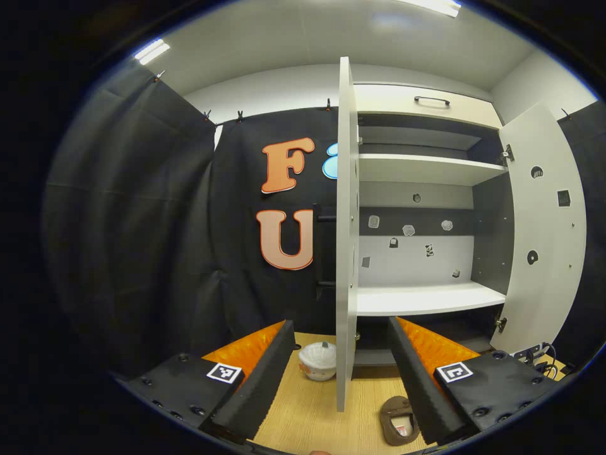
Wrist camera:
### Which one is less deep in the scene, the point at (252, 127) or the point at (182, 242)?
The point at (182, 242)

### Q: distance between the point at (429, 276) and the point at (213, 213)?
1.147 m

### Tell me the distance between the point at (182, 242) and the point at (365, 255).
0.863 m

### how far apart the point at (252, 127) and the point at (380, 169)
0.924 m

### Which is closest to the camera between the point at (365, 255) and the point at (380, 169)?
The point at (380, 169)

### Does the gap between the lens and the point at (213, 213) exceed 0.47 m? (Y/N)
Y

### Which is farther away in this picture, the point at (257, 253) or the point at (429, 276)?
The point at (257, 253)

